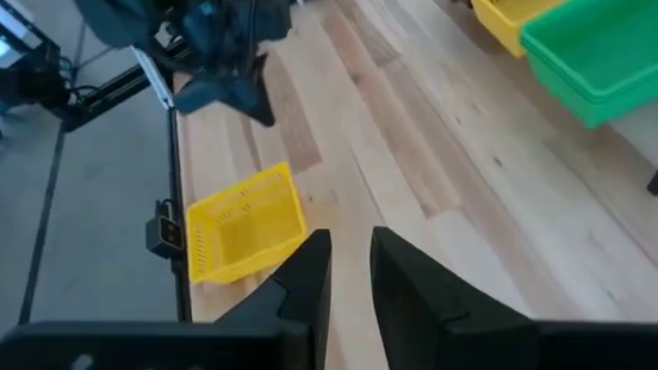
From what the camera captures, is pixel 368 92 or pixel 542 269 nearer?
pixel 542 269

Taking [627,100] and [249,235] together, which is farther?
[249,235]

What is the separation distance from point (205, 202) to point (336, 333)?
0.248 m

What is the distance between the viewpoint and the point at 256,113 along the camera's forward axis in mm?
438

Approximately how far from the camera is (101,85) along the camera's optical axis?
0.862 meters

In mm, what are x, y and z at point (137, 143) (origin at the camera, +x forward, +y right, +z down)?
(2281, -1159, -249)

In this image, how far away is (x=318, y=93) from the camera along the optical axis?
619 millimetres

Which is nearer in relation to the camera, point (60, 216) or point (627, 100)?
point (627, 100)

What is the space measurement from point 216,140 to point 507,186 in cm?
45.6

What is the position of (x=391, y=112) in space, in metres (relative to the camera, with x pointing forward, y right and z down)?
(0.545, 0.087, -0.102)

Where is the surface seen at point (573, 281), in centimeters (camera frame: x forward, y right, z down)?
(36.7, 22.8, 8.9)

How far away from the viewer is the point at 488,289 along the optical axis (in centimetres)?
39.0

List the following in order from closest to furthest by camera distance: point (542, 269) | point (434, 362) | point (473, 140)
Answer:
point (434, 362) → point (542, 269) → point (473, 140)

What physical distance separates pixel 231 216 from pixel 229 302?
4.72 inches

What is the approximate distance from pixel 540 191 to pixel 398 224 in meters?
0.154

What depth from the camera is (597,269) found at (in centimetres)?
36.5

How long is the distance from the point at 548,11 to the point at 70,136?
3.045m

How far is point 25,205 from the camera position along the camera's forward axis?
2408 millimetres

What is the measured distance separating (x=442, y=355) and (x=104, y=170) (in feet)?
8.574

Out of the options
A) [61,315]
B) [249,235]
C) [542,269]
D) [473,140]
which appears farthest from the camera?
[61,315]

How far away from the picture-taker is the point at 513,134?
1.512 ft

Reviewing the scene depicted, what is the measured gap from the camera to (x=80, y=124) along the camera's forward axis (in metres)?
0.854

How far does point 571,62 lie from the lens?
0.416 meters
